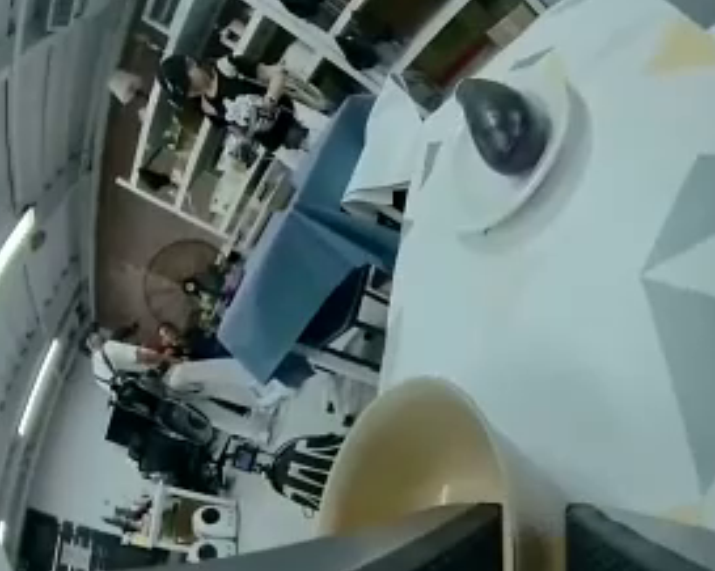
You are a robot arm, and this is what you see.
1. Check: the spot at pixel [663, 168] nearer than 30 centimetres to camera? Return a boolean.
True
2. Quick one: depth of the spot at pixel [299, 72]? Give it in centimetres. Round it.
241 centimetres.
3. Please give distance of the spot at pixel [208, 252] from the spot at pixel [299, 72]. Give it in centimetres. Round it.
278 centimetres.
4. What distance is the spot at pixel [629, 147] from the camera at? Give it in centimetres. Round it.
15 centimetres.
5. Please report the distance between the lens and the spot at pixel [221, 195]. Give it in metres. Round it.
3.40 metres.
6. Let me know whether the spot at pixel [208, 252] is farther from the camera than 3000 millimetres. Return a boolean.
True
